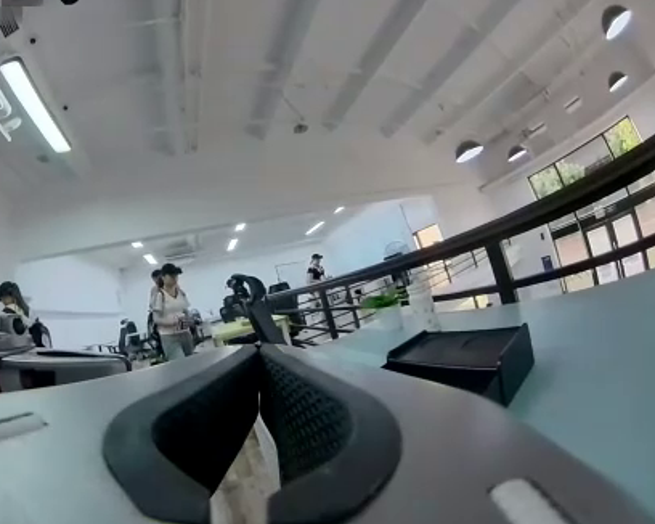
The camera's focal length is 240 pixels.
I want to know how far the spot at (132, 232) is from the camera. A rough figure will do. Around 258 cm.
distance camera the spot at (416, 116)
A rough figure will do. Around 463 cm.
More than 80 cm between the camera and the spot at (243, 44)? Yes.
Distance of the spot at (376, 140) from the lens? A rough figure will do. Around 494 cm.
